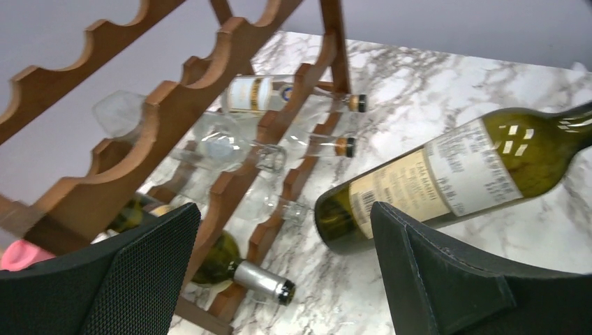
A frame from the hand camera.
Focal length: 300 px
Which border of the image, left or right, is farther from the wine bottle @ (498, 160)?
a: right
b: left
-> b
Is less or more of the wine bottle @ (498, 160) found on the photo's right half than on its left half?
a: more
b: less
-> a
